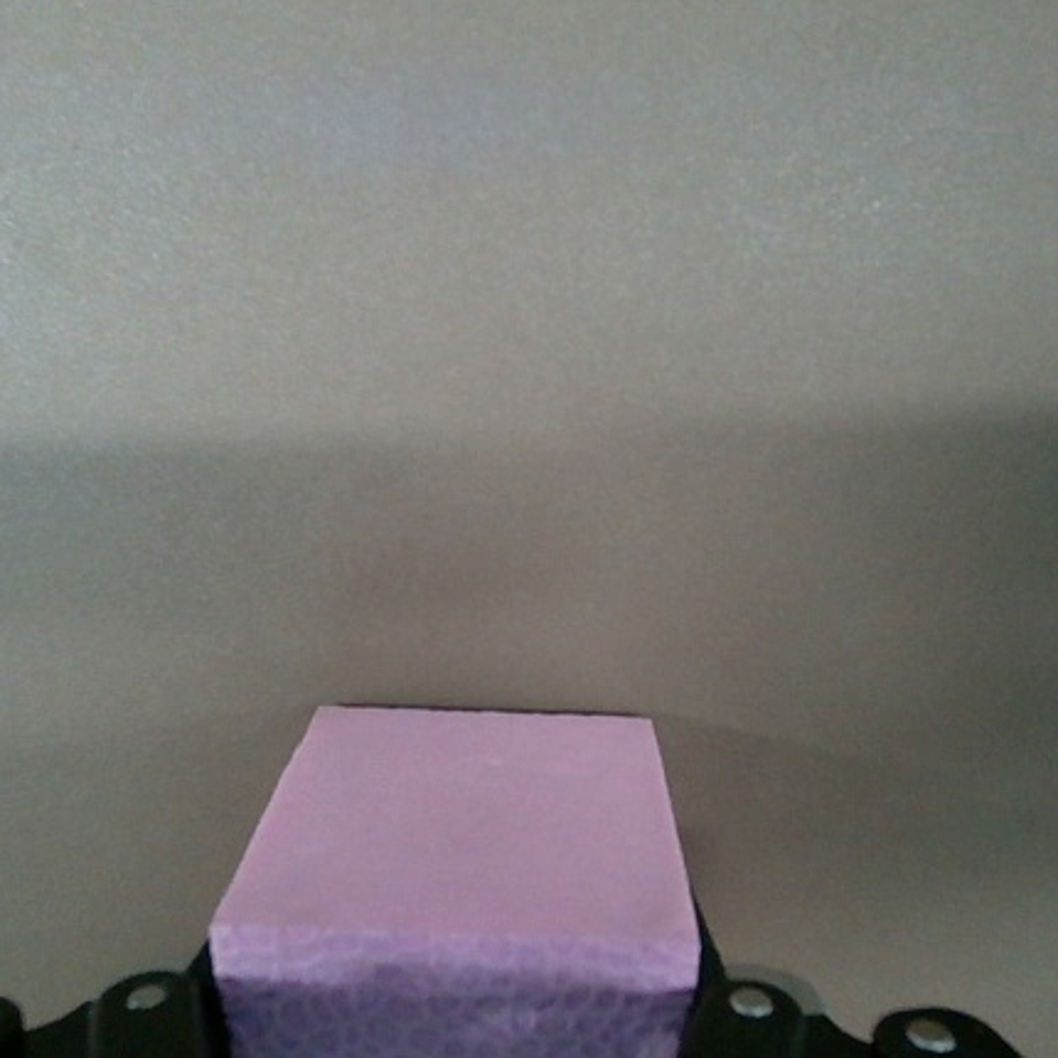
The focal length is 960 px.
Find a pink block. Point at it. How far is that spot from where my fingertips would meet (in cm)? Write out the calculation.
Where the fingertips would meet: pixel (474, 939), depth ~ 16.4 cm
Pink block: pixel (453, 936), depth ~ 11.2 cm
Forward = object depth - fingertip depth = 11.2 - 16.4 = -5.2 cm
Right of the fingertips ~ 0.1 cm
Down from the fingertips ~ -2.0 cm
Distance = sqrt(forward**2 + right**2 + down**2) = sqrt((-5.2)**2 + 0.1**2 + (-2.0)**2) = 5.6 cm
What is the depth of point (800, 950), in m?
0.179
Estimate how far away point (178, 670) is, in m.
0.167
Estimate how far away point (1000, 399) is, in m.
0.155
